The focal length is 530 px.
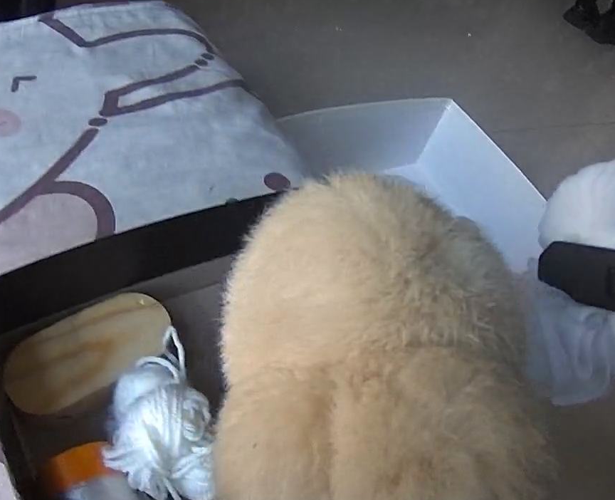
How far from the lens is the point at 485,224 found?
0.640 meters

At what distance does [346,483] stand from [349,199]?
0.066 metres

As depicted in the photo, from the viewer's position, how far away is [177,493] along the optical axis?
20.8 cm

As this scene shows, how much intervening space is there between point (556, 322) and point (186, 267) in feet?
0.641

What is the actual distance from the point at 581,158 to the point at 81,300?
924 mm

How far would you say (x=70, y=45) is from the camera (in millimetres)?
439

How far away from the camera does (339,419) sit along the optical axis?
0.092m

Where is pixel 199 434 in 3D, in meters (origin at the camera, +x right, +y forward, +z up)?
(-0.047, 0.210, -0.075)

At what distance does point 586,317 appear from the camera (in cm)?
15.0

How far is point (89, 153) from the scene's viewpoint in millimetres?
360

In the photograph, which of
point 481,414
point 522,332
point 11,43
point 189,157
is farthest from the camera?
point 11,43

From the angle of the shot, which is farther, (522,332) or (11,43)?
(11,43)

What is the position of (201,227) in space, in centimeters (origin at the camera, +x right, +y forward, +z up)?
(-5.5, 27.0, 1.3)

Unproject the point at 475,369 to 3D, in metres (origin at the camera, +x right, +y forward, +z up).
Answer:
(0.031, 0.095, -0.022)

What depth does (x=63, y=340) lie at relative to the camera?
244mm

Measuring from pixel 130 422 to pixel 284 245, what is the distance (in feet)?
0.418

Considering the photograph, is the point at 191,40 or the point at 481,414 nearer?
the point at 481,414

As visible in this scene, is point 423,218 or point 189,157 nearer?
point 423,218

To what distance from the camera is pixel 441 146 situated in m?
0.670

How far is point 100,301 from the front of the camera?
0.262 meters

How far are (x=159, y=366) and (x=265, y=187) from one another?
0.590 feet

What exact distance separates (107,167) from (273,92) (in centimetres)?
43.6

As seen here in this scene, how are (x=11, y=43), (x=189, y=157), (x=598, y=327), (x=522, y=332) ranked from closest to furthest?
(x=522, y=332) < (x=598, y=327) < (x=189, y=157) < (x=11, y=43)
